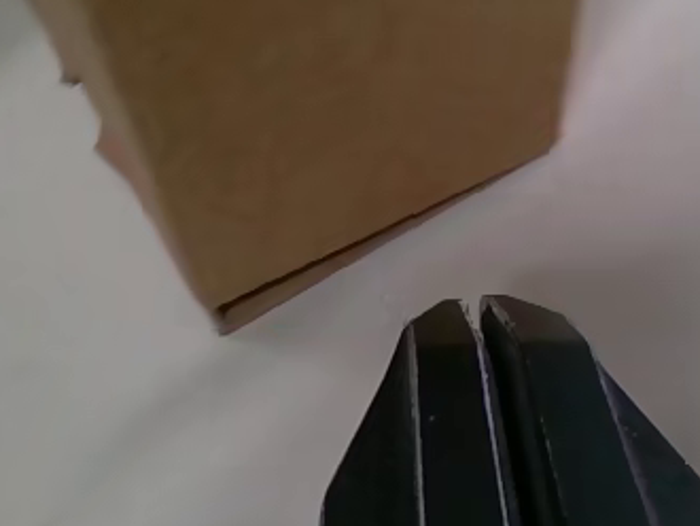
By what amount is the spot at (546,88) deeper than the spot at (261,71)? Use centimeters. 2.8 centimeters
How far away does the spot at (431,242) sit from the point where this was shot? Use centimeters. 11.8 centimeters
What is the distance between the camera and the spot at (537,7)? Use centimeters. 10.0 centimeters
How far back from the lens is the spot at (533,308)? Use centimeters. 9.0 centimeters
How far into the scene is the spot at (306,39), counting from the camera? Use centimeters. 8.5 centimeters
